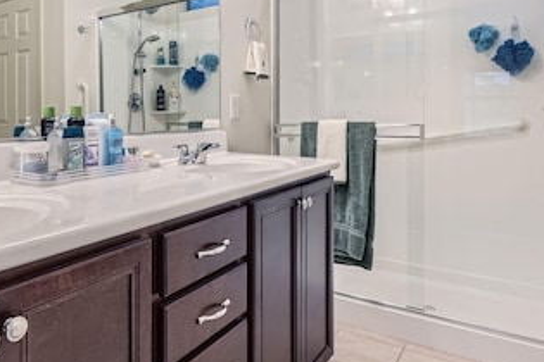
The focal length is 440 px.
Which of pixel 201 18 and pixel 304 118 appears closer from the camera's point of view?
pixel 201 18

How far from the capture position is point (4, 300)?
60 centimetres

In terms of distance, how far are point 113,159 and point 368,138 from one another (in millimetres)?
1463

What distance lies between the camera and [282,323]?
1.42 m

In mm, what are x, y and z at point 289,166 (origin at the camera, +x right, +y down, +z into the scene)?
(47, -61, 1613)

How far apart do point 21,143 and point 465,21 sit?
237 centimetres

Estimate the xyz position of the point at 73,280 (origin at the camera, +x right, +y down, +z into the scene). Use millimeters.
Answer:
(-323, 158, 700)

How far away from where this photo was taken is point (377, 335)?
237 cm

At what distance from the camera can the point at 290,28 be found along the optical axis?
2.56 m

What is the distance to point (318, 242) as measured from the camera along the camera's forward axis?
1649 millimetres

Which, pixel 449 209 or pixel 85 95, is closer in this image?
pixel 85 95

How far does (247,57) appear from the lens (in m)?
2.24

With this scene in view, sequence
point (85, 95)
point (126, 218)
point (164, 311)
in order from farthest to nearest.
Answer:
point (85, 95) > point (164, 311) > point (126, 218)

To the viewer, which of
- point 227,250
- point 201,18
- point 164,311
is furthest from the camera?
point 201,18

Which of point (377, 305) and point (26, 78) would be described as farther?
point (377, 305)

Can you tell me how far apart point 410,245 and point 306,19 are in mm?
1434

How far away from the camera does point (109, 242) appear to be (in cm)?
78

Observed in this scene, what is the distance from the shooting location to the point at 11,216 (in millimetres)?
850

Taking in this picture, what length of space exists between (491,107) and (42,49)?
233cm

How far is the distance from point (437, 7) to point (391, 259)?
1.45 meters

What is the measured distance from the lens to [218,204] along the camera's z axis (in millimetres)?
1057

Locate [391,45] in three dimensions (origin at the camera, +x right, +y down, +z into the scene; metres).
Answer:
(0.66, -0.79, 2.61)

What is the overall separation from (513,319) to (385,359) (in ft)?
2.23
